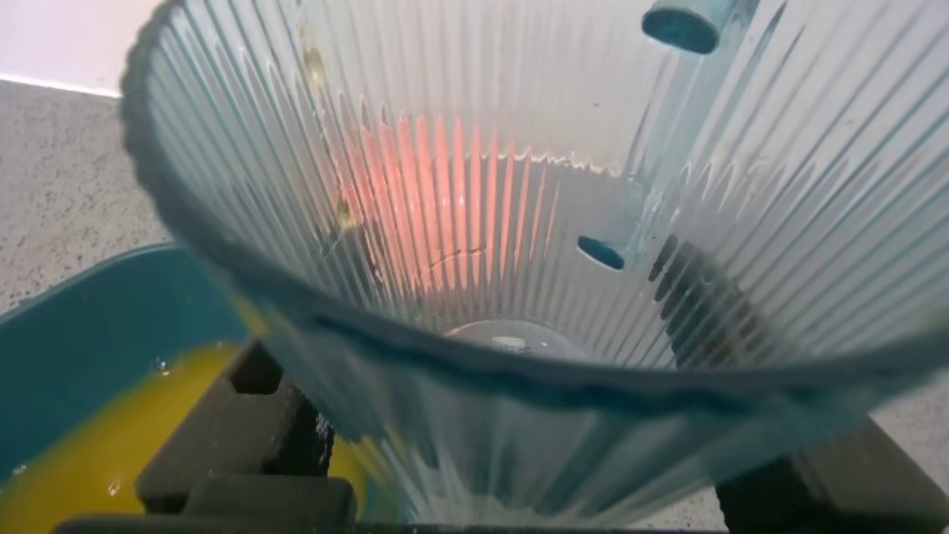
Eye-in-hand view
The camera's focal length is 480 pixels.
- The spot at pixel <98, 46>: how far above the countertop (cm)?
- 5.3 centimeters.
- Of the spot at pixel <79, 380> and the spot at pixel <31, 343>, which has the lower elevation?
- The spot at pixel <79, 380>.
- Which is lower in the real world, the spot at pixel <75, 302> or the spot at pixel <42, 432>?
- The spot at pixel <42, 432>.
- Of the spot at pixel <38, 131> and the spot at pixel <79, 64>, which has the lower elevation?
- The spot at pixel <38, 131>.
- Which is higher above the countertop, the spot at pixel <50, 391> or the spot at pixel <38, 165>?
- The spot at pixel <50, 391>.
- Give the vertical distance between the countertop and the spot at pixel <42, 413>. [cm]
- 2.6 centimeters.
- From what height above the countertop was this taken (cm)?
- 29.3 centimeters.
